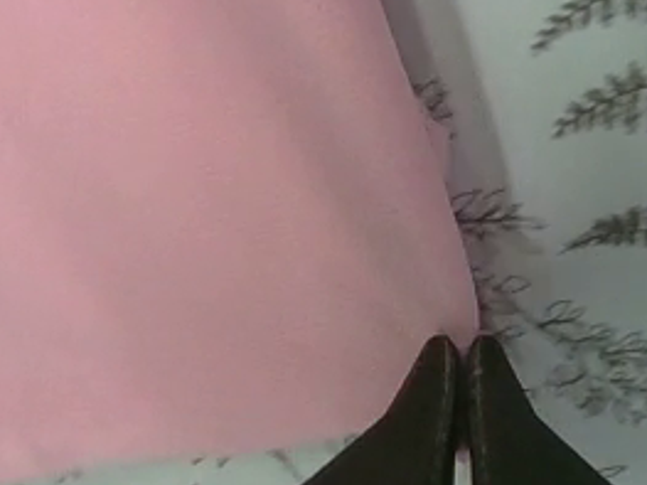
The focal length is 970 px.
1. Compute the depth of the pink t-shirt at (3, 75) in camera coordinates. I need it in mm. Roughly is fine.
171
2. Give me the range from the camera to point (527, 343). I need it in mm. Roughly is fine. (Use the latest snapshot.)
152
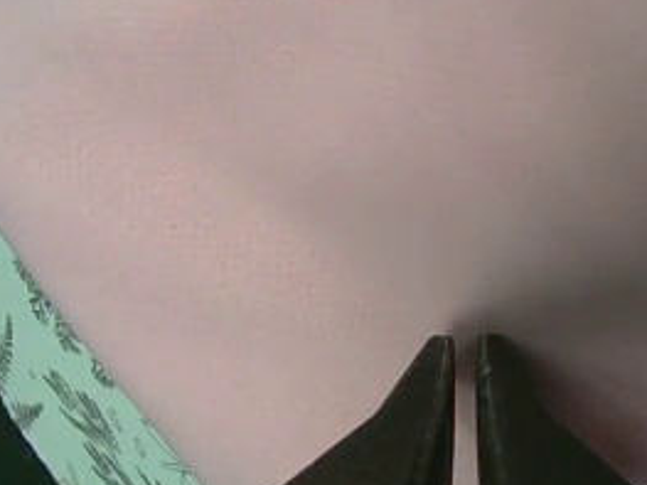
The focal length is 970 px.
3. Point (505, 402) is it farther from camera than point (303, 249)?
no
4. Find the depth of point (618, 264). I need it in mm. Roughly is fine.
117
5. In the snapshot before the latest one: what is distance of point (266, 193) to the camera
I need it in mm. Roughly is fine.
158
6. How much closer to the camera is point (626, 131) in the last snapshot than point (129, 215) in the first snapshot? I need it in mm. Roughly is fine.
64
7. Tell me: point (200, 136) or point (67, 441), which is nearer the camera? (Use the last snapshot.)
point (200, 136)
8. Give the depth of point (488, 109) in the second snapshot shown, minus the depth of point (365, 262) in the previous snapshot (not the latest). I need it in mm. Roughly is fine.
-36
